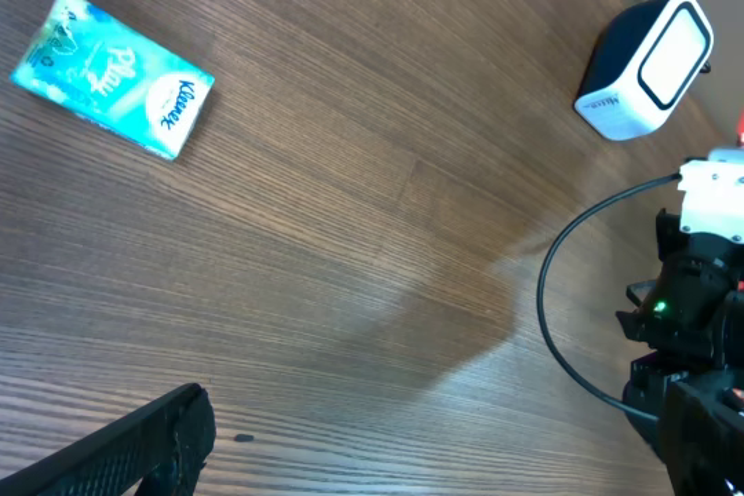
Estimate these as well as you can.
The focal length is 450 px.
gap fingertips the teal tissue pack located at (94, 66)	24.4 centimetres
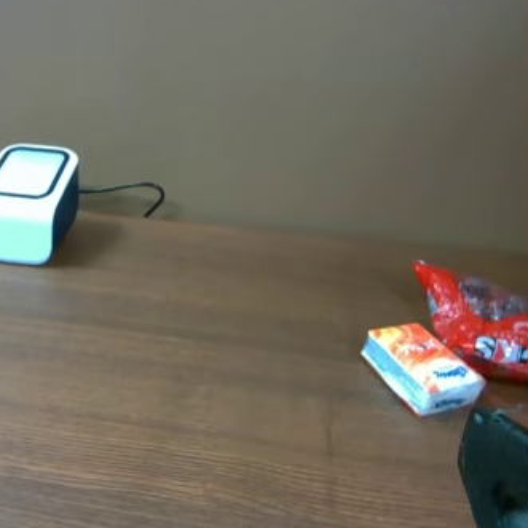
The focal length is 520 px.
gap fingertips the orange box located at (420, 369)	31.0 centimetres
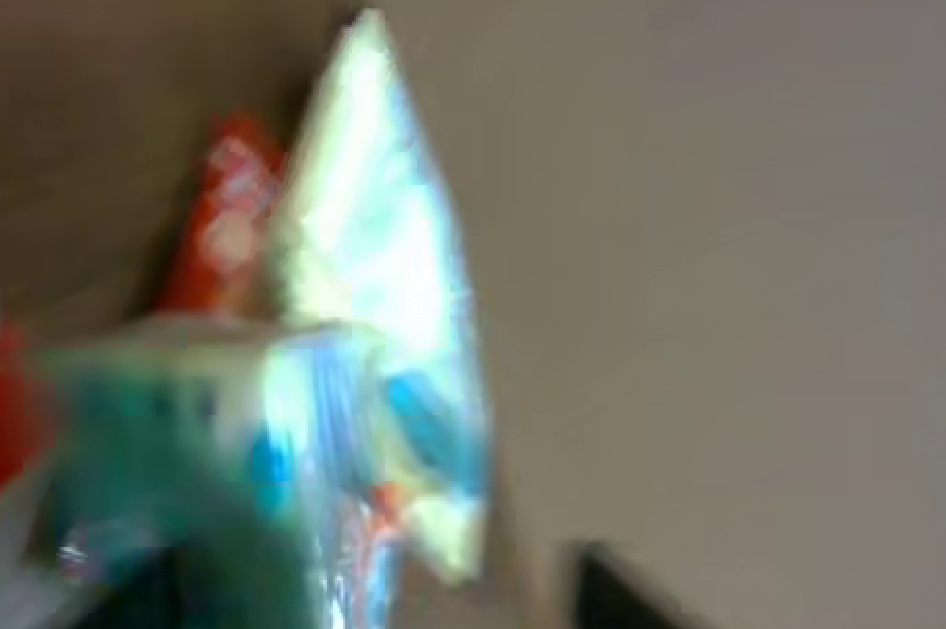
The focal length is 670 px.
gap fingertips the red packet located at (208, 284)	12.6 centimetres
